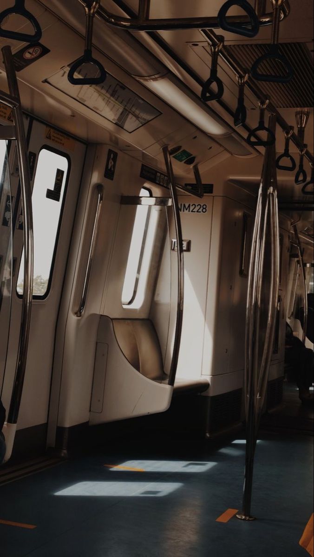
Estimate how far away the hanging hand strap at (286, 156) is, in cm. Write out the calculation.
Edge pixels: (290, 126), (289, 171)
Actual size ~ 33.7 cm
Size in the image = sqrt((290 - 289)**2 + (171 - 126)**2) = 45 px
Focal length ~ 650 px
Distance = focal length * actual size / size in the image = 650 * 33.7 / 45 = 486.8 cm
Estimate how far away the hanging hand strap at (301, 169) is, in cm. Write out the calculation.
Edge pixels: (304, 144), (304, 183)
Actual size ~ 32.4 cm
Size in the image = 183 - 144 = 39 px
Distance = focal length * actual size / size in the image = 650 * 32.4 / 39 = 540.0 cm
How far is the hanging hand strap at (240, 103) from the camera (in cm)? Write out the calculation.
Edge pixels: (242, 76), (239, 126)
Actual size ~ 25.4 cm
Size in the image = sqrt((242 - 239)**2 + (126 - 76)**2) = 50 px
Distance = focal length * actual size / size in the image = 650 * 25.4 / 50 = 330.2 cm
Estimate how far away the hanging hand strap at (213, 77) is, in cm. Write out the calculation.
Edge pixels: (222, 36), (209, 102)
Actual size ~ 30.0 cm
Size in the image = sqrt((222 - 209)**2 + (102 - 36)**2) = 67 px
Distance = focal length * actual size / size in the image = 650 * 30.0 / 67 = 291.0 cm
